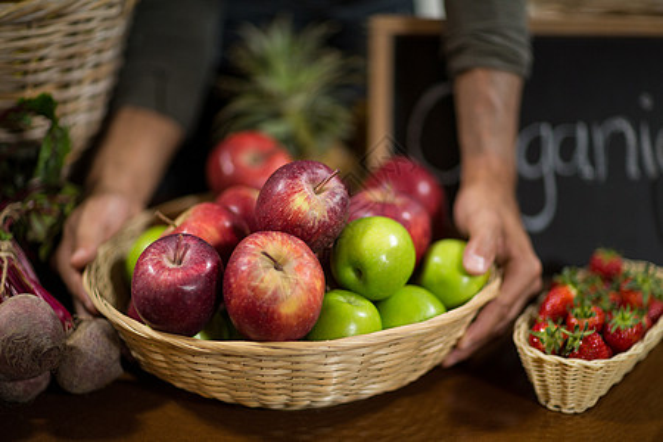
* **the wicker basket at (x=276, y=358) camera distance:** 26.5 inches
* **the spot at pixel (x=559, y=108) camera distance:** 40.9 inches
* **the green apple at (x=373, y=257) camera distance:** 28.4 inches
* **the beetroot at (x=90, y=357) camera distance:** 28.5 inches
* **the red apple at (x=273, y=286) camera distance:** 26.0 inches
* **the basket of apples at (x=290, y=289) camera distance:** 26.1 inches
